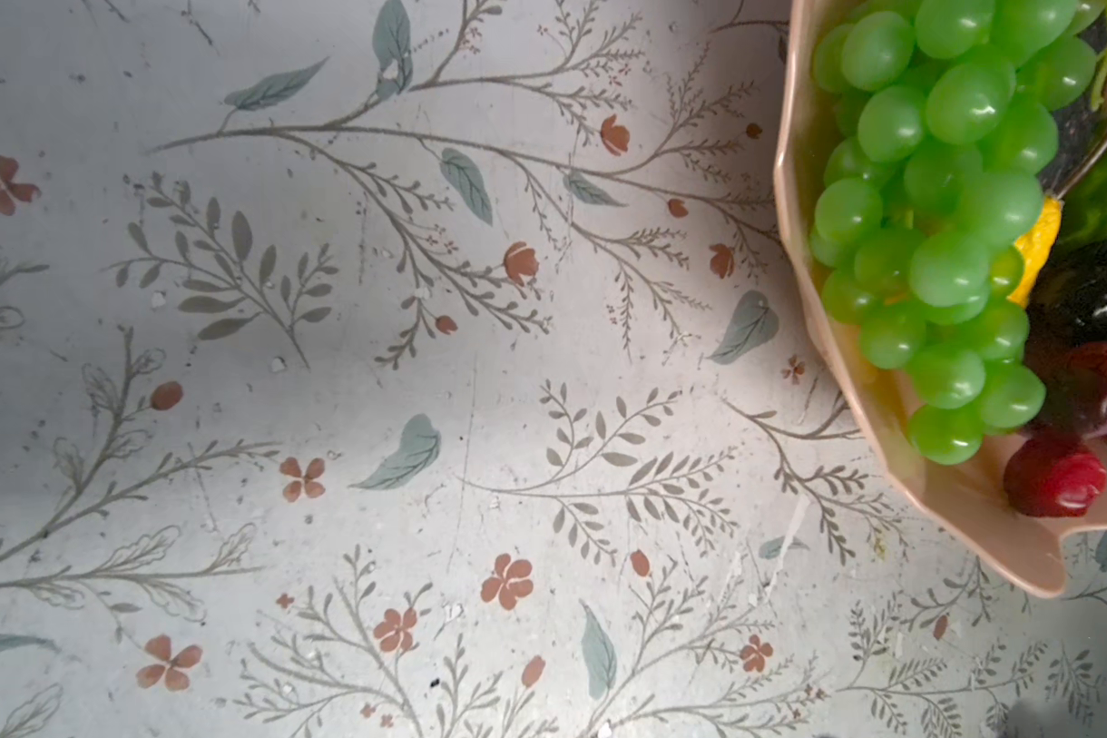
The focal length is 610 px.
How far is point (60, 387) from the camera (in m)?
0.148
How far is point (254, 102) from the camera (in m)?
0.162
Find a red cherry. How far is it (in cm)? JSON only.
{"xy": [1054, 477], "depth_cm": 19.6}
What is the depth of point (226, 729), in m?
0.164
